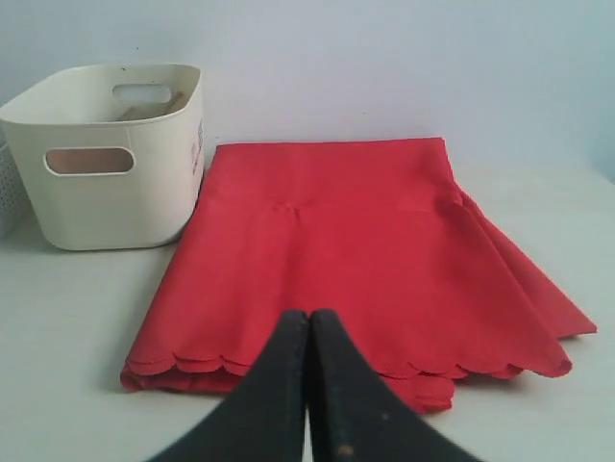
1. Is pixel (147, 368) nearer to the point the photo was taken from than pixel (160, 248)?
Yes
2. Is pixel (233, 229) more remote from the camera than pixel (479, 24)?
No
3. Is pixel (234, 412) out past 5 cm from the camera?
Yes
